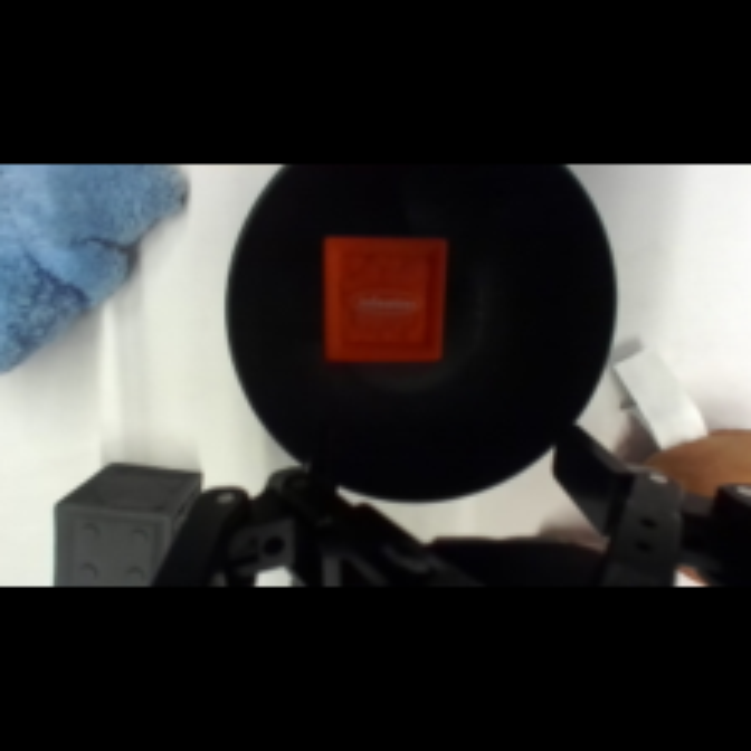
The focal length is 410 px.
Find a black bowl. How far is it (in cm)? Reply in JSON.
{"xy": [531, 313], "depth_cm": 23.0}
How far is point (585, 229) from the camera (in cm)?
19.2
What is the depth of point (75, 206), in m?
0.183
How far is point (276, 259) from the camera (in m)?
0.197
